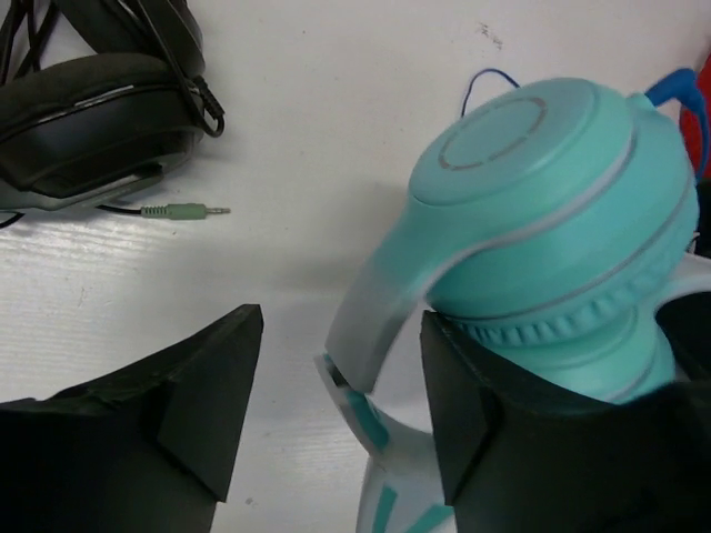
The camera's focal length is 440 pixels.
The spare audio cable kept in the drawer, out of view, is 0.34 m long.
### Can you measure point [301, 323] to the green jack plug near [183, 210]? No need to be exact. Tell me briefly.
The distance separating point [301, 323] and the green jack plug near [183, 210] is roughly 97mm.

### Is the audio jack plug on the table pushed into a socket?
No, it's lying loose.

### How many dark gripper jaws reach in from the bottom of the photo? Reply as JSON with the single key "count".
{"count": 2}

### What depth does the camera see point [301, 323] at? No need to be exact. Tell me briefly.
Measured from the camera, point [301, 323] is 275mm away.

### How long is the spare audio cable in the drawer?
0.34 m

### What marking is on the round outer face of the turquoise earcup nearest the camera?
A thin broken ring

